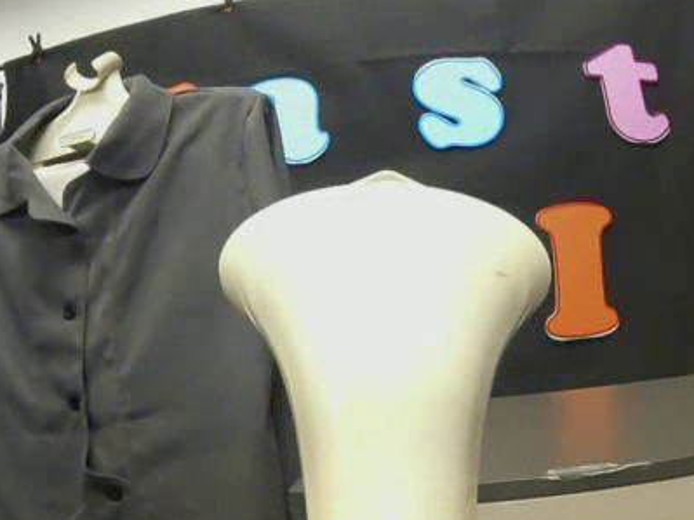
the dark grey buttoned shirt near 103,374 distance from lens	509 mm
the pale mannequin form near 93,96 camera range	616 mm
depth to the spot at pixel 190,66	1295 mm
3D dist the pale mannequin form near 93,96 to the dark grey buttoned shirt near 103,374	376 mm
